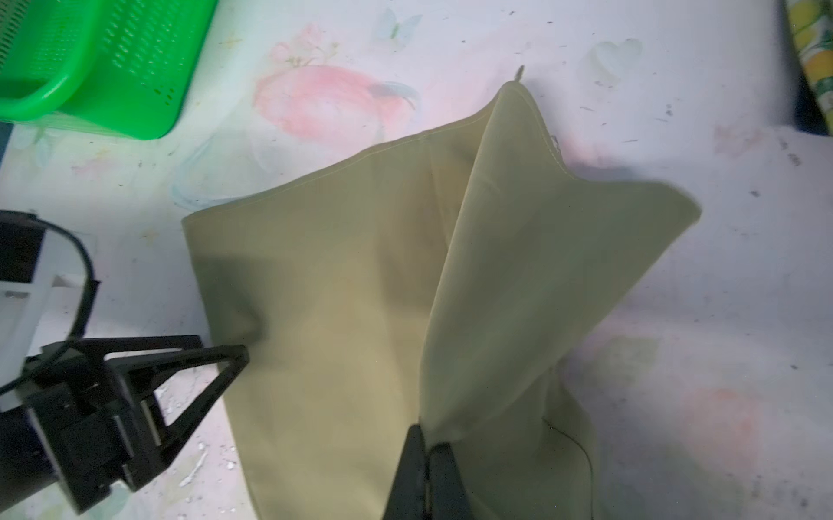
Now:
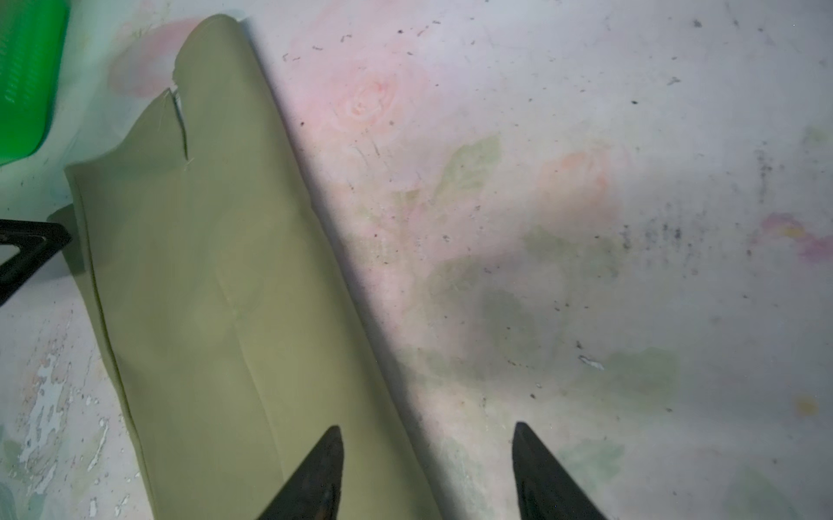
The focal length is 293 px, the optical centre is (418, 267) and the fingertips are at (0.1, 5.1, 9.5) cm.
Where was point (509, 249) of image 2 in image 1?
[644, 451]
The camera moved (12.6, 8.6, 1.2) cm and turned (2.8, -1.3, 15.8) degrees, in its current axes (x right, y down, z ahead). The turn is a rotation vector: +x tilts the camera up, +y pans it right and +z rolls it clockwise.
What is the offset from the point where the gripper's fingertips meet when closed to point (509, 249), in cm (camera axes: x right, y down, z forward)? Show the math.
Same point in image 1: (644, 451)
Lens distortion: small
Corrected for the turn = (644, 451) rotated by (-2.8, 1.3, -15.8) degrees = (707, 402)
Shift in x = 707 - 509 = 198 px
Pixels from centre = 707 - 418 = 289 px
Depth = (focal length × move right - pixels from centre × move ahead) / shift = (293 × 12.6 - 289 × 1.2) / 198 = (3691.8 - 346.8) / 198 = 3345 / 198 = 16.9 cm
Right of the camera = (x - centre x) × depth / focal length = (509 - 418) × 16.9 / 293 = 5.2 cm
Down from the camera = (y - centre y) × depth / focal length = (249 - 267) × 16.9 / 293 = -1.0 cm
Offset = (right, down, depth) - fingertips = (5.2, -1.0, 16.9) - (0.1, 5.1, 9.5) = (5.1, -6.1, 7.4) cm
If I closed now, would that point be between the fingertips? no
